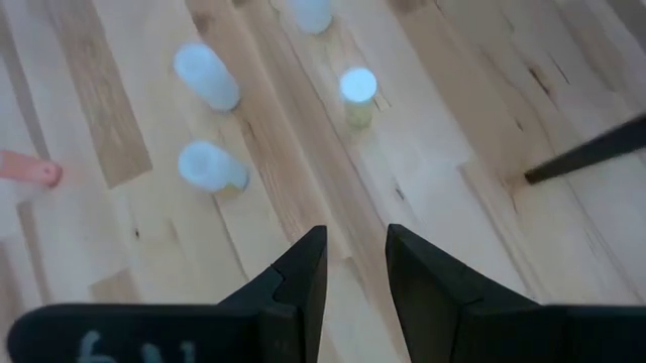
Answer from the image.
finger alignment to the white bottle @ <200, 69>: Left 10.7 centimeters and up 5.1 centimeters
required vertical TCP shift to the pale translucent bottle @ <357, 85>, wrist frame: Up 4.0 centimeters
forward fingertip travel left to the pale translucent bottle @ <357, 85>: 14.5 centimeters
